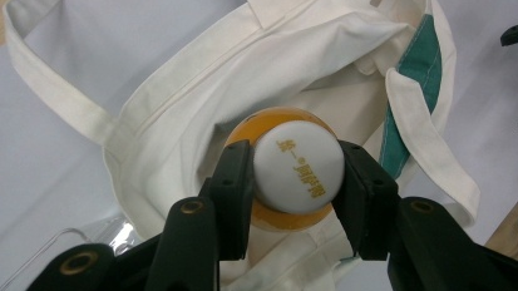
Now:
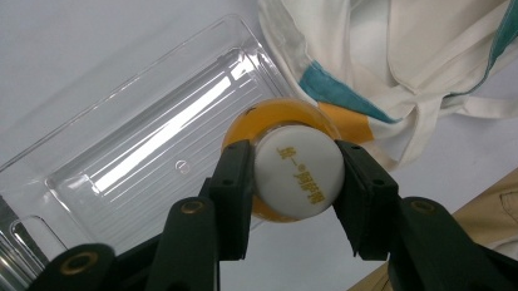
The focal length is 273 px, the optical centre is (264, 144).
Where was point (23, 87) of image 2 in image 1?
out of view
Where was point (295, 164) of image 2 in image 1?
moved
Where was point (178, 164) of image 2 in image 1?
out of view
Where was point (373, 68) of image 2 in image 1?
hidden
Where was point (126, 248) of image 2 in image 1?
out of view
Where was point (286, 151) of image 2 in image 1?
moved
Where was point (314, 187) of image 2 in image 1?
moved
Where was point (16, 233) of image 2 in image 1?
out of view
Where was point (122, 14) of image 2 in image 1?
out of view
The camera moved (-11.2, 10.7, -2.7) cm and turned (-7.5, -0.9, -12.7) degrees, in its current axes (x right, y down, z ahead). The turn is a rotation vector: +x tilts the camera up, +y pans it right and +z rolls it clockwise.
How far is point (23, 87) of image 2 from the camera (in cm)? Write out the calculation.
In image 1: out of view, so can't triangulate
Depth ~ 27.6 cm
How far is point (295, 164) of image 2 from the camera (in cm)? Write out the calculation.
In image 1: it moved, so can't triangulate
Depth ~ 9.1 cm
